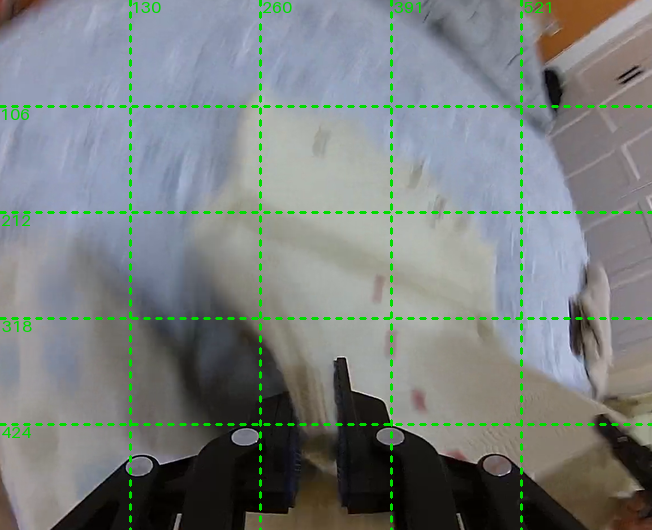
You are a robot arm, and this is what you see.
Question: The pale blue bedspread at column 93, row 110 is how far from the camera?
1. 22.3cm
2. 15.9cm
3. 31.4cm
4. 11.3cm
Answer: 3

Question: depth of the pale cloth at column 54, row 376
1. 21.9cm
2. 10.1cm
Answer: 1

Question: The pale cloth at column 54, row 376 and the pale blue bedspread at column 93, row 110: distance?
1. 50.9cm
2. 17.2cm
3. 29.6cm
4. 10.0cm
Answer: 3

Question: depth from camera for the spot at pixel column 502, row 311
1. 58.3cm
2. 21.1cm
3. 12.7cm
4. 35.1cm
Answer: 1

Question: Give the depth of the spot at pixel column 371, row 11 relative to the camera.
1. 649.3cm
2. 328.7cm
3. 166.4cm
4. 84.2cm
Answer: 4

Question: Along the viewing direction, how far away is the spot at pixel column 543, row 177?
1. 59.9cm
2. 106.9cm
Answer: 2

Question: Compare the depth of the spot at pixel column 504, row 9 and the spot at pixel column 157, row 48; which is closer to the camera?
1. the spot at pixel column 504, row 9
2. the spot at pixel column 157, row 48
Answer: 2

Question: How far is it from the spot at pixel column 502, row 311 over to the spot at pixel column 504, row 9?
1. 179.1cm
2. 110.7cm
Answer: 1

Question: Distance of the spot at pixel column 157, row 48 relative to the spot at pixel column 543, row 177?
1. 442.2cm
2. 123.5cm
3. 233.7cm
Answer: 2

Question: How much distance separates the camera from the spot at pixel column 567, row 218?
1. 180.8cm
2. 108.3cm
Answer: 2

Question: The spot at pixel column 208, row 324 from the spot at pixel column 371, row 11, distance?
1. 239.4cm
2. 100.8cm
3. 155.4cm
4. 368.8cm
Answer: 2

